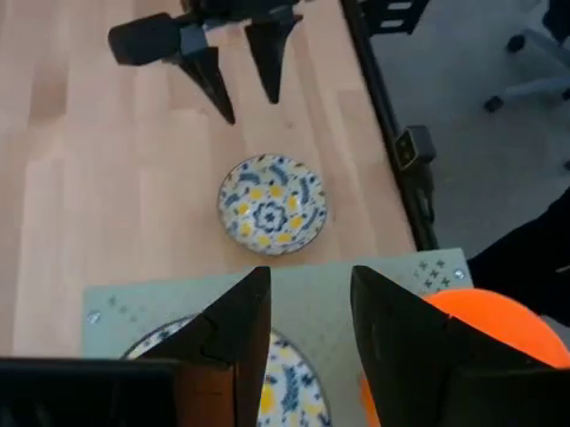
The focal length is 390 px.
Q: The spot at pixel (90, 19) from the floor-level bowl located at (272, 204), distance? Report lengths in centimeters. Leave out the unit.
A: 41.5
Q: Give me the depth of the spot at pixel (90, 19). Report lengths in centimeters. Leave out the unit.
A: 57.5
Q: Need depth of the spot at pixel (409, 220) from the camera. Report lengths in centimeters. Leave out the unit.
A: 51.2
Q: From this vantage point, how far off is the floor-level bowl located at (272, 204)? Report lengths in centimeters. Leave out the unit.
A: 47.9
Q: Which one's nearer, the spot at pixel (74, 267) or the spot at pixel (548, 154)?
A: spot at pixel (74, 267)
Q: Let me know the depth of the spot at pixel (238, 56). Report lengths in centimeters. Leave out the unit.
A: 57.8
